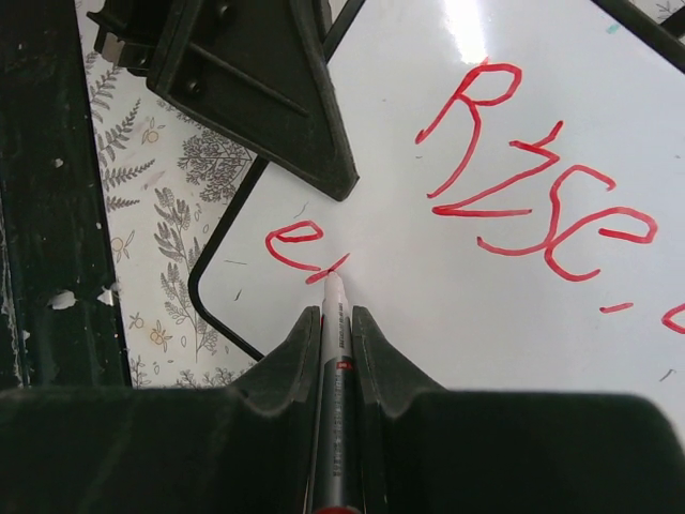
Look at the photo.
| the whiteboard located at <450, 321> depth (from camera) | 180 millimeters |
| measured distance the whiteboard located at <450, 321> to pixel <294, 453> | 126 millimeters |
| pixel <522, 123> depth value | 149 millimeters |
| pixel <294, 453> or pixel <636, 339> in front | pixel <294, 453> |
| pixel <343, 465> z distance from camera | 81 millimeters |
